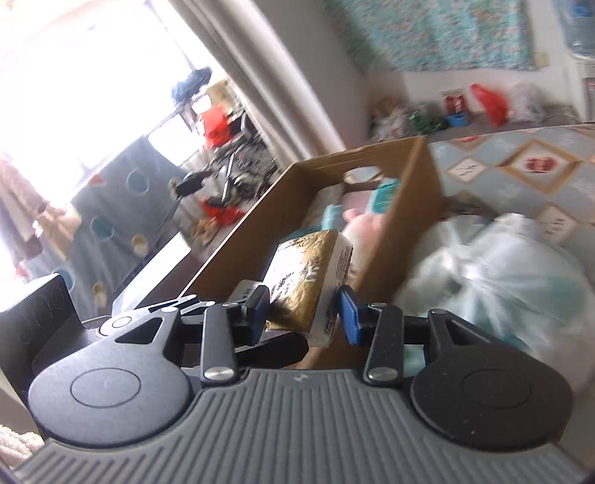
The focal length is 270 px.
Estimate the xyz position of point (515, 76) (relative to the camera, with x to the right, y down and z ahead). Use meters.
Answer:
(1.284, -0.871, 1.130)

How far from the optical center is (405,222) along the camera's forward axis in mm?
331

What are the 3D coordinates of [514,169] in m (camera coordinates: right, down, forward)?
(0.400, -0.099, 0.409)

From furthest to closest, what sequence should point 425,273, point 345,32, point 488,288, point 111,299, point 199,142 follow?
point 199,142 > point 111,299 > point 345,32 > point 425,273 > point 488,288

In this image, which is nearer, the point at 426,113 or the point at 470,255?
the point at 470,255

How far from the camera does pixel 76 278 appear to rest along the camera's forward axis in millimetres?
1814

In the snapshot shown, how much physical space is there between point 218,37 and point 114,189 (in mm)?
1545

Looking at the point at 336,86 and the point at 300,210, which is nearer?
the point at 300,210

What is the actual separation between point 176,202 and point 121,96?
1.25m

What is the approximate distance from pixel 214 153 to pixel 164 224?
790 mm

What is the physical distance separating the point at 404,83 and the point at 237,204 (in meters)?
1.71

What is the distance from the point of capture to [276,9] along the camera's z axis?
1309mm

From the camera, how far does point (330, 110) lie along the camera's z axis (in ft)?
5.33

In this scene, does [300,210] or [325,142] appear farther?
[325,142]

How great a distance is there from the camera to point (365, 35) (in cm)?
154.4

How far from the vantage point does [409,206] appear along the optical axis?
1.124 ft

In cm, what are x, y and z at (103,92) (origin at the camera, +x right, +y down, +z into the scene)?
(-193.0, -126.5, 201.7)

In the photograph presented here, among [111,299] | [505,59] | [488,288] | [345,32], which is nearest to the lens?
[488,288]

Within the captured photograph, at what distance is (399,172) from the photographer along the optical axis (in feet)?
1.59

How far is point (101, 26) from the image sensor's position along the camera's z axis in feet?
5.96

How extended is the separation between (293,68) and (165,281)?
1.33 metres

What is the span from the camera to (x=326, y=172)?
0.60 m

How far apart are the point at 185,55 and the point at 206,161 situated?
1.30 metres
